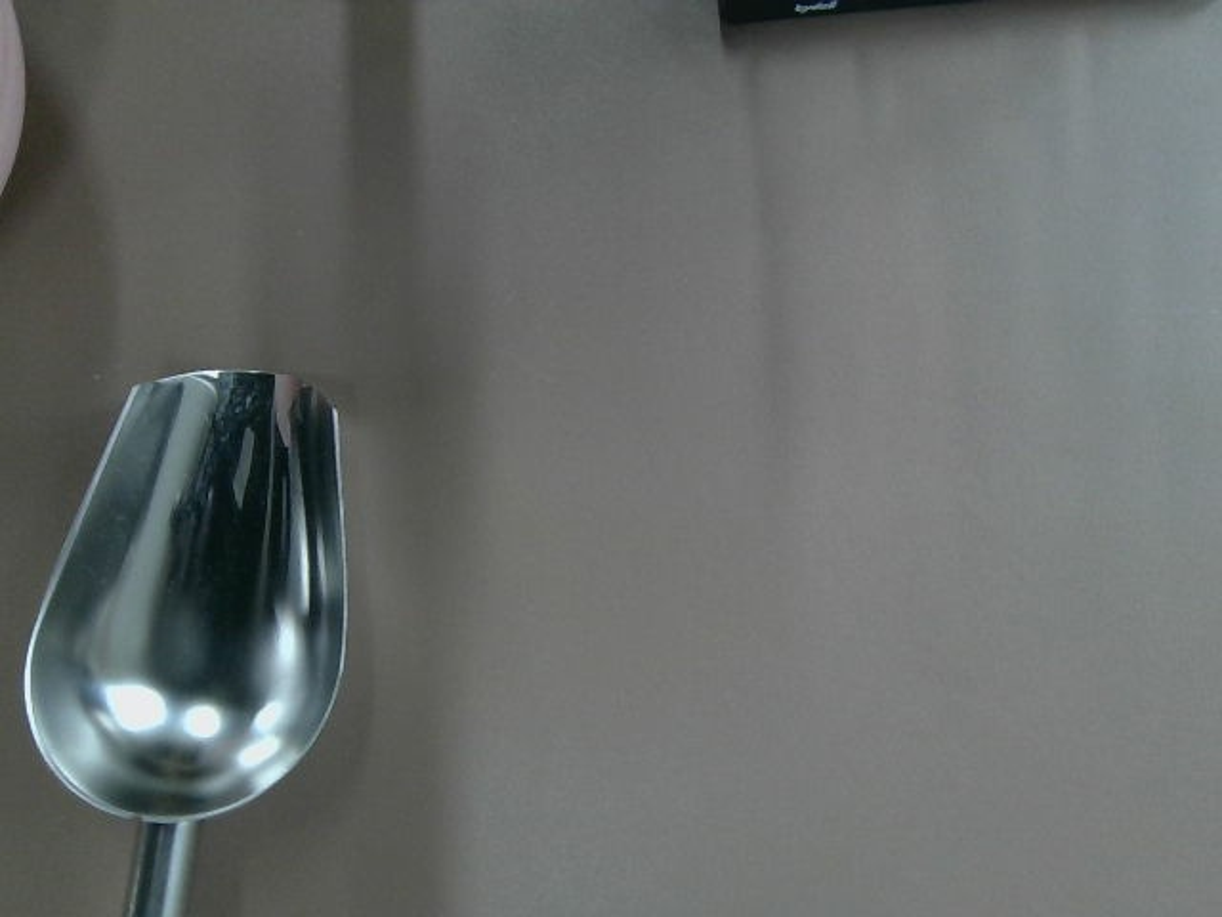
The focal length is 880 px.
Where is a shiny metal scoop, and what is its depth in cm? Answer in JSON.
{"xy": [191, 595], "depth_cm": 27.3}
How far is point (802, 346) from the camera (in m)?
0.330
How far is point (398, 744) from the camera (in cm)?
32.0
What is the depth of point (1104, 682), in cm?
33.1
